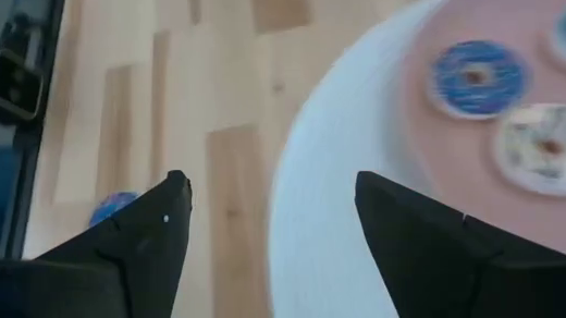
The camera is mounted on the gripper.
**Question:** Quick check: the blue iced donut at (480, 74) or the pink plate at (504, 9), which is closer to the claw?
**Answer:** The blue iced donut.

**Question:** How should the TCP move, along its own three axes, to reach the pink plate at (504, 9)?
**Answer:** Right 6.2 inches, then up 1.9 inches, then forward 5.4 inches.

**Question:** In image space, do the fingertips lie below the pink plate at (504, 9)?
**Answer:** Yes.

